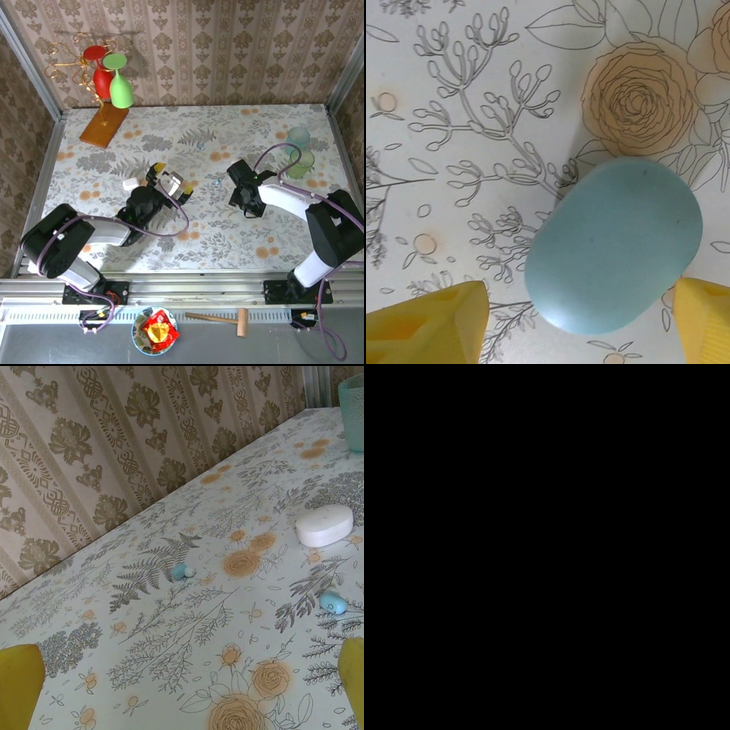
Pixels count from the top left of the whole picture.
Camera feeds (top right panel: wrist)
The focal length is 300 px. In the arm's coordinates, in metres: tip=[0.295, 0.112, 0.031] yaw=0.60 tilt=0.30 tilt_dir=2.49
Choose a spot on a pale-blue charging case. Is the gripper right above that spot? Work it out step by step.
Pale-blue charging case: pixel (617, 227)
Going straight down, the gripper lands at: (581, 294)
Gap right in the picture ≈ 0.011 m
Gap up in the picture ≈ 0.026 m
Picture right, in the arm's axes = (cos(yaw), sin(yaw)) = (cos(0.60), sin(0.60)) = (0.825, 0.565)
Picture up, in the arm's axes = (-sin(yaw), cos(yaw)) = (-0.565, 0.825)
Move = gap right × picture right + gap up × picture up = 0.011 × (0.825, 0.565) + 0.026 × (-0.565, 0.825) = (-0.006, 0.028) m
Target = tip + move = (0.295, 0.112) + (-0.006, 0.028) = (0.289, 0.140) m
Distance to move = √((-0.006)² + 0.028²) = 0.029 m
Lined up (within 0.02 m)? 0.029 ≥ 0.02, so no
